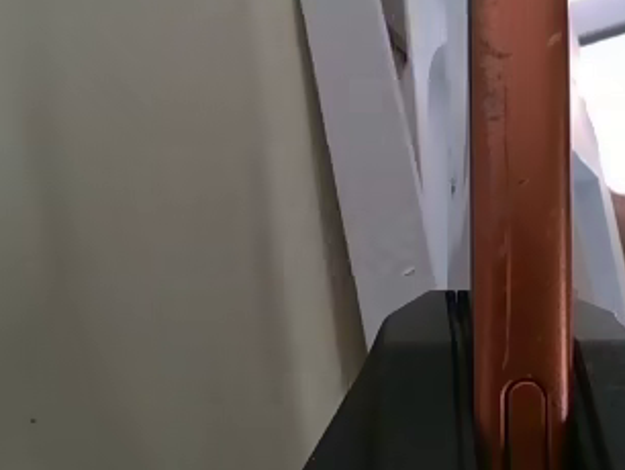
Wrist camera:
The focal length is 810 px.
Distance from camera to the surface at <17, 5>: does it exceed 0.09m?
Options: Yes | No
Yes
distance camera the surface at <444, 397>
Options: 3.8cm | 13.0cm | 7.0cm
7.0cm
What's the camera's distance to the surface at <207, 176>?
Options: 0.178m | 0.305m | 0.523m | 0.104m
0.178m
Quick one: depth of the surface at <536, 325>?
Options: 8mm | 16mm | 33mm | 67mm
67mm
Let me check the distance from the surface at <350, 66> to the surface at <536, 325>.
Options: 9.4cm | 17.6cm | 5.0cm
17.6cm
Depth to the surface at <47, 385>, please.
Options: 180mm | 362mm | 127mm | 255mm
127mm
